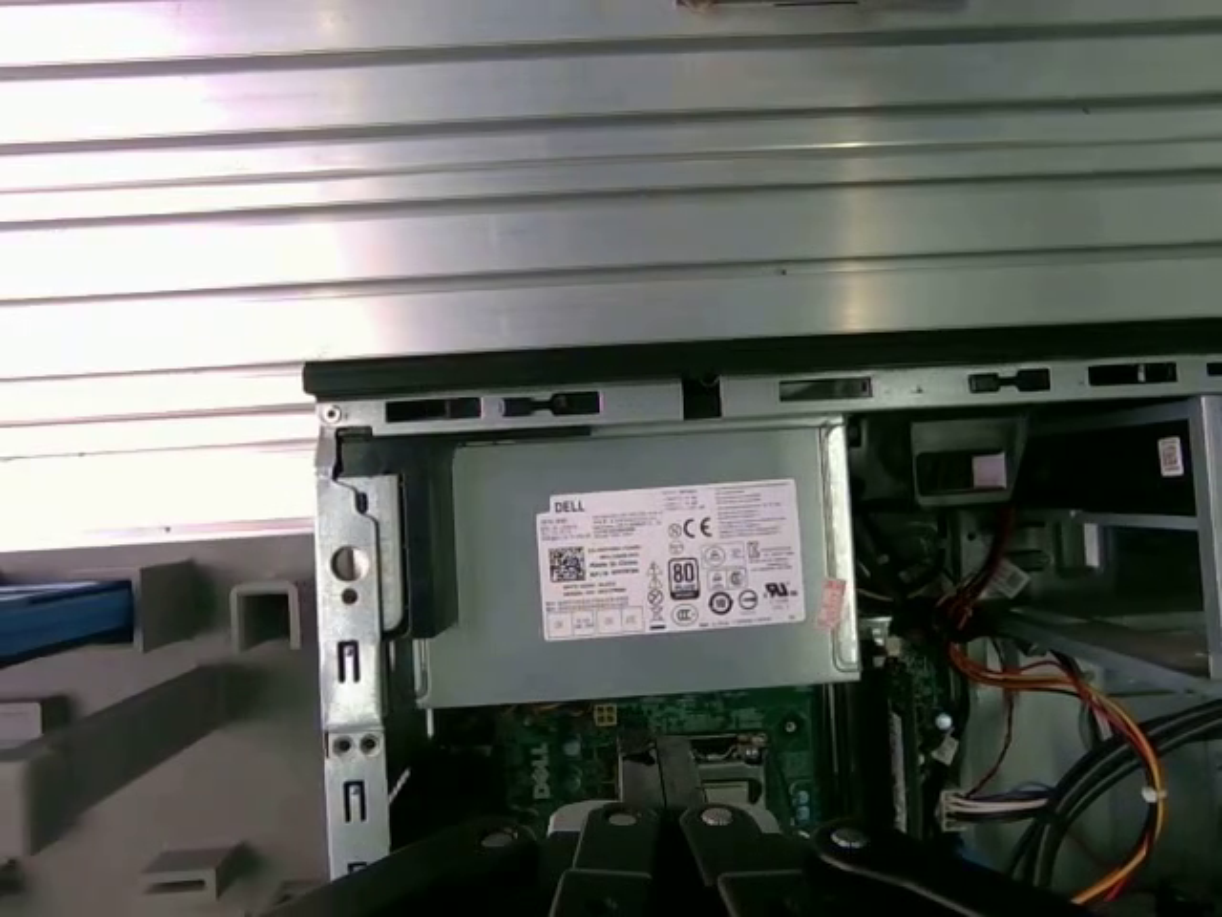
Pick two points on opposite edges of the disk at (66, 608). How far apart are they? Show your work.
Actual size ≈ 2.6 cm
Edge pixels: (65, 584), (68, 648)
Size in the image = √((68 - 65)² + (648 - 584)²) = 64 px
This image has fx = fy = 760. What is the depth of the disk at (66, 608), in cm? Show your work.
Depth = focal length × actual size / size in the image = 760 × 2.6 / 64 = 30.9 cm
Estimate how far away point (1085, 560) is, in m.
0.37
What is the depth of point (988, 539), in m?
0.36
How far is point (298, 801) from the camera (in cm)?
36.7
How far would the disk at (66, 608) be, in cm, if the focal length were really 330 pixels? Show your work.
Depth = focal length × actual size / size in the image = 330 × 2.6 / 64 = 13.4 cm
